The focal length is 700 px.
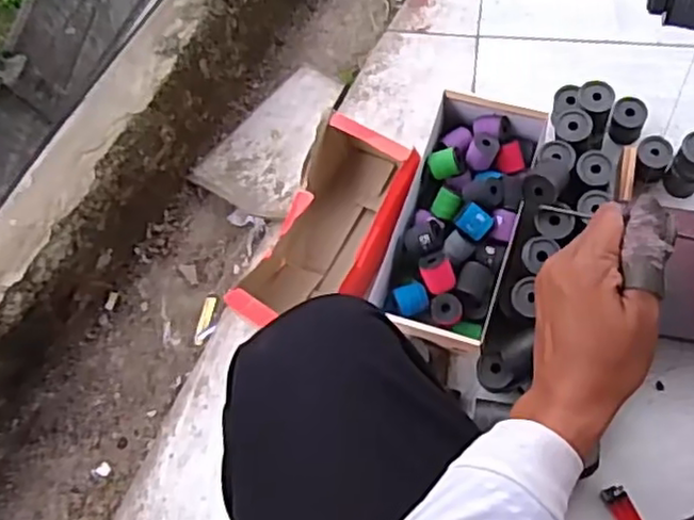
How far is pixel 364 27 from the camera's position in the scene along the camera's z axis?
1.041 m

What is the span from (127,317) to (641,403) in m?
0.653

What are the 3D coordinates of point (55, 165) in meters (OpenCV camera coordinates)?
(-0.333, -0.112, 0.871)

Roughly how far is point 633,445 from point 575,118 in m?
0.383

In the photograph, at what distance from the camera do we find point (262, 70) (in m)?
1.041

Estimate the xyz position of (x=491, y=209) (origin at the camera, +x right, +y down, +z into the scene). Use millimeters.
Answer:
(169, -59, 795)

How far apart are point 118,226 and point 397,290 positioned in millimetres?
373

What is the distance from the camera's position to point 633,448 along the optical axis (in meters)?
0.759

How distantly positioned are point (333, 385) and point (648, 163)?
1.828 ft

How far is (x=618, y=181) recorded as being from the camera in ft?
2.689

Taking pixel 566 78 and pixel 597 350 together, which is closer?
pixel 597 350

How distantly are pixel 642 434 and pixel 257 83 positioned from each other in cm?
70.6

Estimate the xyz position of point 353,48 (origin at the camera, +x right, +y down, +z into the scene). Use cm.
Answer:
(1.1, -31.8, 103.9)

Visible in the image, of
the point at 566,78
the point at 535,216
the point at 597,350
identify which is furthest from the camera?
the point at 566,78

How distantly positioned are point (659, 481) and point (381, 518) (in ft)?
1.502

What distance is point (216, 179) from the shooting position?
0.984 metres

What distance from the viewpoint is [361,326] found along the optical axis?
0.465 meters

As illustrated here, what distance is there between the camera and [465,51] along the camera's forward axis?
94.7cm

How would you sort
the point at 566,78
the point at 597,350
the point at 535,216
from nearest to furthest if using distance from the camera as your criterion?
the point at 597,350, the point at 535,216, the point at 566,78

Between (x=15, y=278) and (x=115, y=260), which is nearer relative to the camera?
(x=15, y=278)

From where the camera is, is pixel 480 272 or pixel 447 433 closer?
pixel 447 433

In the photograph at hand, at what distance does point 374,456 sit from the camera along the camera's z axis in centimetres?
43.8

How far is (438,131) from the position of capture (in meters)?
0.841
